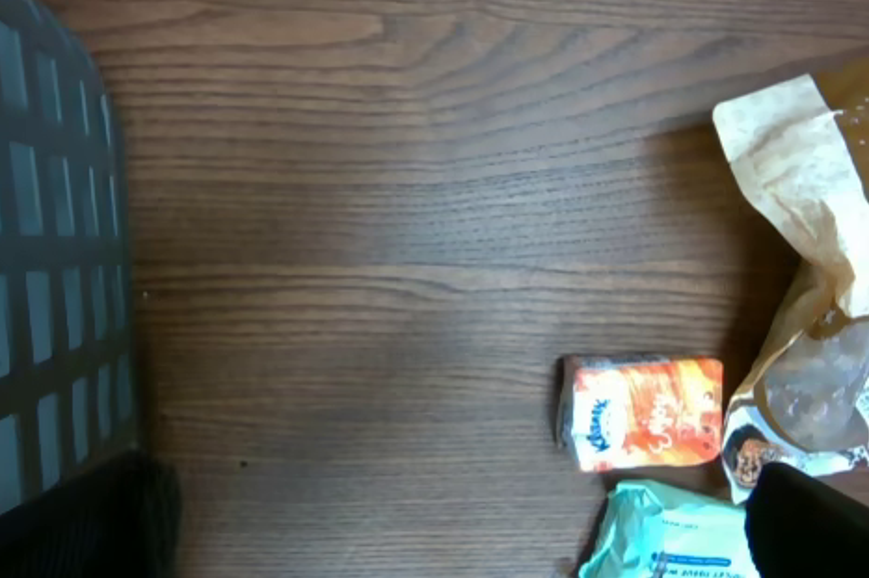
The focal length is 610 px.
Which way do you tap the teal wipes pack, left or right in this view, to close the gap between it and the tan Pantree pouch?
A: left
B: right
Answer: B: right
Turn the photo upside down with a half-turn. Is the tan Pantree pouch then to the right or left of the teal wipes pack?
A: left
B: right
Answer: A: left
